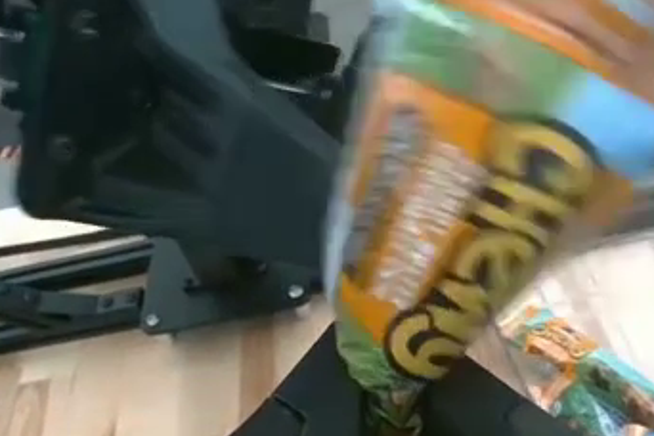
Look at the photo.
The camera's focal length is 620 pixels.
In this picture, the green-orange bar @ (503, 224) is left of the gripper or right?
right
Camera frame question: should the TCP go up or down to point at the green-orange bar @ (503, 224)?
up
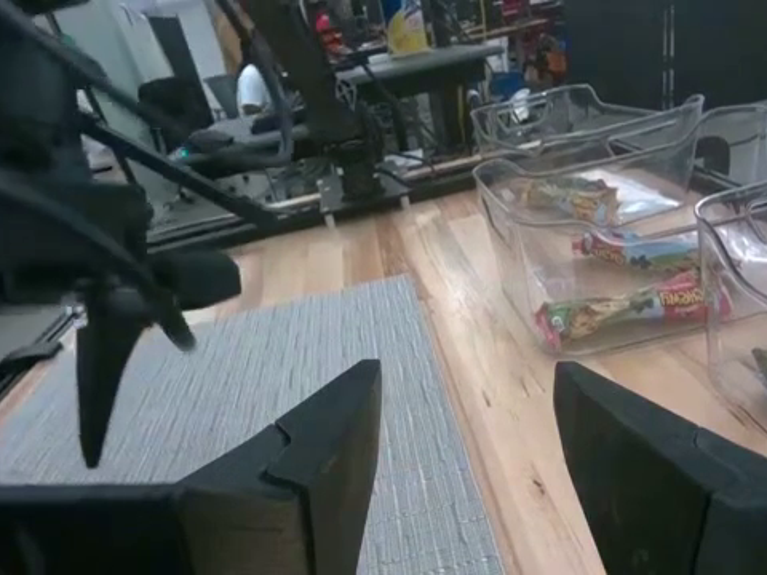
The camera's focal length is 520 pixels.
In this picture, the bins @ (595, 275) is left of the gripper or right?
right
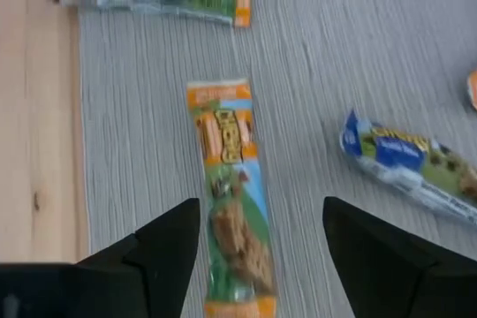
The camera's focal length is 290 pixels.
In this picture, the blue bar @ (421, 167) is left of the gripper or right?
right
